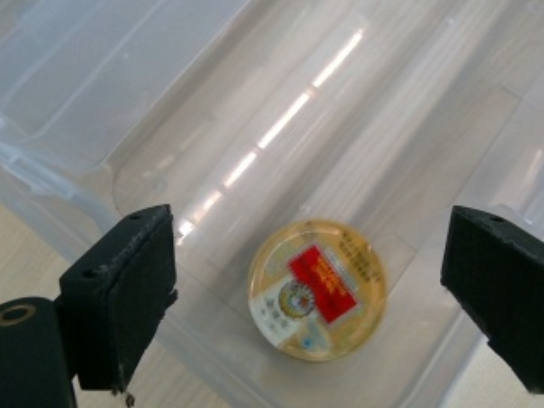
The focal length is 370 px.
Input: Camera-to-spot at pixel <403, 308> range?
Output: 20.6 cm.
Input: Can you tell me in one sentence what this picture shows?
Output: A gripper's two black fingers are held above a clear plastic box with a round, gold-coloured container inside, resting on a pale wood-look surface.
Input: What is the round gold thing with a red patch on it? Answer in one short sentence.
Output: It looks like a small round tin or sealed tub with a printed label.
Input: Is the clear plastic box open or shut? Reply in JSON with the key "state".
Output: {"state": "open"}
